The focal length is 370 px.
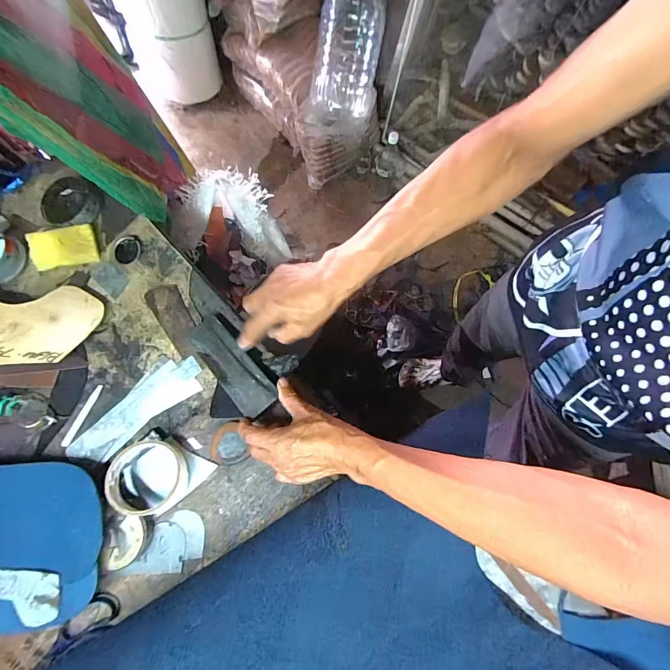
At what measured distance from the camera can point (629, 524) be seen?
0.23 meters

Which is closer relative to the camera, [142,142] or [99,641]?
[99,641]

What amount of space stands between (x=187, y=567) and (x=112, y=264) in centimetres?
42.6

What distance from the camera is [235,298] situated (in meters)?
0.80

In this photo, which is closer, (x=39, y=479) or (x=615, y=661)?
(x=615, y=661)

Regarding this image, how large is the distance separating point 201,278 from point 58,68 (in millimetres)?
311

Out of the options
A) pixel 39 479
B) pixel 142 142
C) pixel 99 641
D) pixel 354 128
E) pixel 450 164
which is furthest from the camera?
pixel 354 128

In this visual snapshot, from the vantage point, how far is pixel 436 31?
120.5 centimetres

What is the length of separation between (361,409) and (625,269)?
101.3cm

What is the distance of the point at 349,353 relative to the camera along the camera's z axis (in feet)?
4.43

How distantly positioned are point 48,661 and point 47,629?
0.114ft

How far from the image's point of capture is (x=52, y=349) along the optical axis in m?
0.49

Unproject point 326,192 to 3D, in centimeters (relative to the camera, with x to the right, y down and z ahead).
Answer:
(-3.3, -56.9, 146.9)

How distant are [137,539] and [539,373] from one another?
58.4 centimetres

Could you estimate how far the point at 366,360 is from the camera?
133.3cm

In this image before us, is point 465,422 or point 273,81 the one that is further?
point 273,81

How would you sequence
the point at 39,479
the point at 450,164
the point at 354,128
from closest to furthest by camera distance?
1. the point at 450,164
2. the point at 39,479
3. the point at 354,128

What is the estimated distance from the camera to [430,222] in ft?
1.26

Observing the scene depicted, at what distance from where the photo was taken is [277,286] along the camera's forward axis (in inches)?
16.56

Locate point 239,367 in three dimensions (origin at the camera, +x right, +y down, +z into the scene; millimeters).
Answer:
(-124, 42, 477)

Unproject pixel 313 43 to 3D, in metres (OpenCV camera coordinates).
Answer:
(-0.077, -1.027, 1.297)

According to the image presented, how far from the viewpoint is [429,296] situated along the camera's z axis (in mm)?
1375

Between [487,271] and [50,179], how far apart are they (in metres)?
1.30
